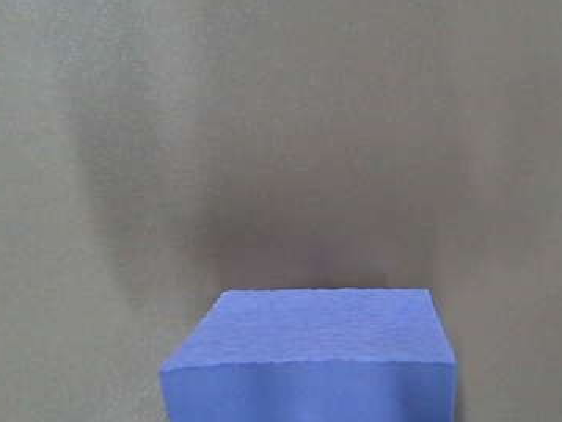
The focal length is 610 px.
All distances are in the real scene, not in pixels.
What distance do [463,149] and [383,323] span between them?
0.203 feet

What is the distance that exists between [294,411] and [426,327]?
0.123 ft

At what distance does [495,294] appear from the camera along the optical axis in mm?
181

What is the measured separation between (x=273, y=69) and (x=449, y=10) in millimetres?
52

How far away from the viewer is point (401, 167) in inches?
6.87

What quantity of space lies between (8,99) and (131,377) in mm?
84

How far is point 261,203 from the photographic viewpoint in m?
0.176

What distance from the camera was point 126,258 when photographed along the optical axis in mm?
179

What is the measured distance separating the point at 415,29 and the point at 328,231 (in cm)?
6.3

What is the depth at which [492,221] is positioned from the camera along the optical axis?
177mm

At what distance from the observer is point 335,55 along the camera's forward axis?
16.9 centimetres

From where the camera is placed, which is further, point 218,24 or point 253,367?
point 218,24

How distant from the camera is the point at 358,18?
0.168m

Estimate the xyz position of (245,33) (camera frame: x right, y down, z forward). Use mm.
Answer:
(-9, -48, 169)

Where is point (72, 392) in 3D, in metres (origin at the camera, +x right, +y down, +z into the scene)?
(-0.060, 0.053, 0.185)

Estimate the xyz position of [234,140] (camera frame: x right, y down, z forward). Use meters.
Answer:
(-0.012, -0.020, 0.173)

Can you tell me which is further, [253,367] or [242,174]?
[242,174]

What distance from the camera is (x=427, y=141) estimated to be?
0.569ft

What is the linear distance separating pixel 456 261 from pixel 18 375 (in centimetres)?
13.2

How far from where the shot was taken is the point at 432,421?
12.3 centimetres

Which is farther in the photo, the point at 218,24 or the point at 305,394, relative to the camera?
the point at 218,24
